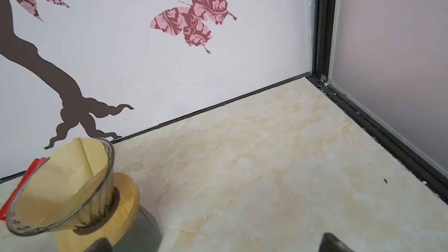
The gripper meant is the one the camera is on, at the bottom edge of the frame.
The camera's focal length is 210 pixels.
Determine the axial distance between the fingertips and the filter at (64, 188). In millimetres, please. 127
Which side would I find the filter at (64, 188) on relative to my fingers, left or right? left
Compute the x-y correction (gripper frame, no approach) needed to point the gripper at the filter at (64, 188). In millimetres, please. left: 169 / down: 83
